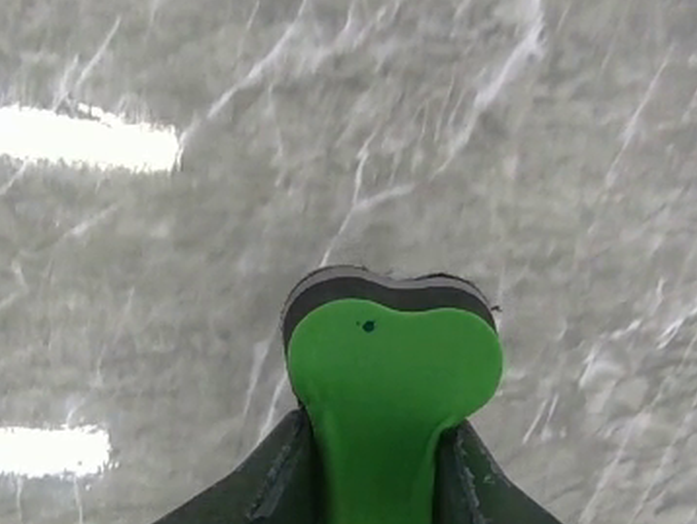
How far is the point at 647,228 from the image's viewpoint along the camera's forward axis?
378mm

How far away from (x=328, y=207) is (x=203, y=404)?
0.102 metres

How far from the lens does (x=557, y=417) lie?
375 millimetres

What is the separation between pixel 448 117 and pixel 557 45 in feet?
0.210

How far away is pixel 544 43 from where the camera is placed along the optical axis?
35.9cm

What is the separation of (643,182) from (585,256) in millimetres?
48

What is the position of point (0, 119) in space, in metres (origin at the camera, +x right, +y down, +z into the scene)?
(-0.134, -0.054, 0.312)

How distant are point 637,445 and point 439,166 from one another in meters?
0.183

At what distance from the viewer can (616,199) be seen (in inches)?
14.68

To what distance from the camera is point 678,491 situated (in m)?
0.395

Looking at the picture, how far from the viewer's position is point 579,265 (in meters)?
0.371

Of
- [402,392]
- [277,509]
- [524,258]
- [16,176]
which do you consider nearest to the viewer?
[277,509]

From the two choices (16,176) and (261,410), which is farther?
(261,410)

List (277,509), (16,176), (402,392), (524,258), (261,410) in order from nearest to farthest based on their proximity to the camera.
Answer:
(277,509) < (402,392) < (16,176) < (261,410) < (524,258)

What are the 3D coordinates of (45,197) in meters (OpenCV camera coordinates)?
(-0.120, -0.025, 0.318)

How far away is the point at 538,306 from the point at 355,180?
0.358 feet

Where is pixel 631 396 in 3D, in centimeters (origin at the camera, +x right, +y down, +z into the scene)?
(14.8, 7.0, 38.3)

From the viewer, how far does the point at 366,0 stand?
1.115 ft

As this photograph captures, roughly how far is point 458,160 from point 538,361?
0.348 ft

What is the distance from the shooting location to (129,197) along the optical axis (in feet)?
1.063

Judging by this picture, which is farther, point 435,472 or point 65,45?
point 65,45

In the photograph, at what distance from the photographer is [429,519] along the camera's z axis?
5.35 inches

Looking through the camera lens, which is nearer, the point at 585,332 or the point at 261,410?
the point at 261,410
